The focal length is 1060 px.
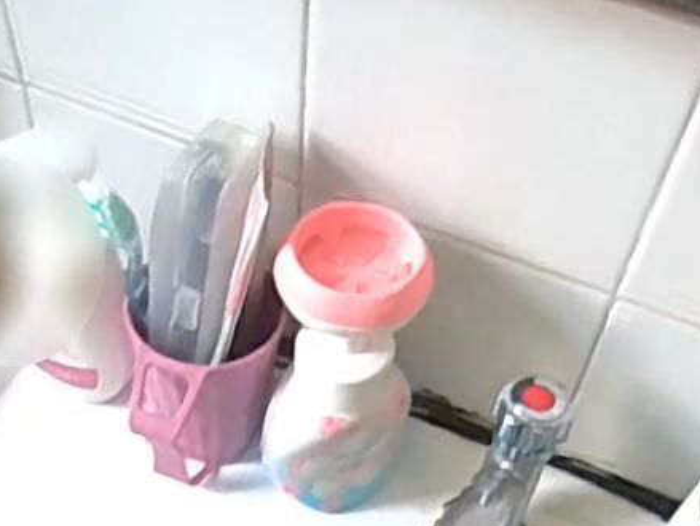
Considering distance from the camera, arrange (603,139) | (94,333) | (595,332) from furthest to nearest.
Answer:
(94,333), (595,332), (603,139)

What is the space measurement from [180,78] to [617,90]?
8.49 inches

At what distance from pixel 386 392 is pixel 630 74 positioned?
18.9cm

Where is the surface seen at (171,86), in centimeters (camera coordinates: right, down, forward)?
(-8.7, -8.6, 52.8)

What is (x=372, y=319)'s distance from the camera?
1.437 ft

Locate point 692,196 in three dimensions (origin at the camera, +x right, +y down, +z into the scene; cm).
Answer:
(13.4, -2.5, 41.9)

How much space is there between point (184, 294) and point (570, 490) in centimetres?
23.7

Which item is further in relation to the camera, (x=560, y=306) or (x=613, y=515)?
(x=613, y=515)

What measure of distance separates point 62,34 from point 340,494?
0.27 m

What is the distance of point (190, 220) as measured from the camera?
1.506 ft

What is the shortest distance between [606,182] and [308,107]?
132 mm

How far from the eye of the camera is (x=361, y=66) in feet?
1.48

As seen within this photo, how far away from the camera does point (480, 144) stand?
18.03 inches

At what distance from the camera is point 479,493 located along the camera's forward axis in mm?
463

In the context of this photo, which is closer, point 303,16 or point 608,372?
point 303,16

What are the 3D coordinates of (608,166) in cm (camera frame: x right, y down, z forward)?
(10.4, -3.8, 43.3)

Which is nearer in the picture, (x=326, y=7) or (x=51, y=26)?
(x=326, y=7)

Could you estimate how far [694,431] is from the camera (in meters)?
0.51

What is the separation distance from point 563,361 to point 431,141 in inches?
5.27

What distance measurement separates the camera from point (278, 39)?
45.8 cm

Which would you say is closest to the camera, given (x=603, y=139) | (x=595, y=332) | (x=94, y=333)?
(x=603, y=139)

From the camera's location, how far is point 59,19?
0.52 m

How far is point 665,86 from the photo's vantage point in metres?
0.40
